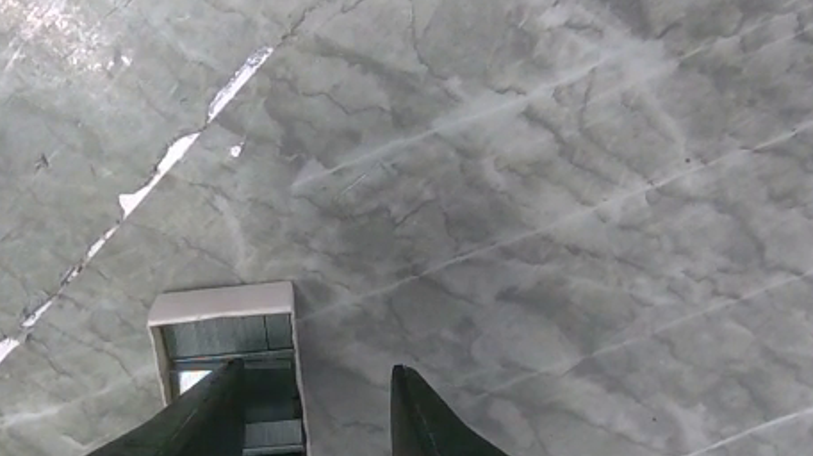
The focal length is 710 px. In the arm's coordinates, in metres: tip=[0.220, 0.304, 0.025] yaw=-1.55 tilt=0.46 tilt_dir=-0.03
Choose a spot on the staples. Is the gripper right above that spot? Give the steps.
Staples: pixel (225, 341)
Spot straight below the gripper: (315, 353)
Gap right in the picture: about -0.019 m
Gap up in the picture: about 0.008 m
Picture right, in the arm's axes = (cos(yaw), sin(yaw)) = (cos(-1.55), sin(-1.55)) = (0.021, -1.000)
Picture up, in the arm's axes = (-sin(yaw), cos(yaw)) = (1.000, 0.021)
Move = gap right * picture right + gap up * picture up = -0.019 * (0.021, -1.000) + 0.008 * (1.000, 0.021) = (0.008, 0.019) m
New position = tip + move = (0.220, 0.304) + (0.008, 0.019) = (0.228, 0.323) m
Length of the move = sqrt(0.008^2 + 0.019^2) = 0.021 m
Lined up (within 0.02 m)? 0.021 >= 0.02, so no
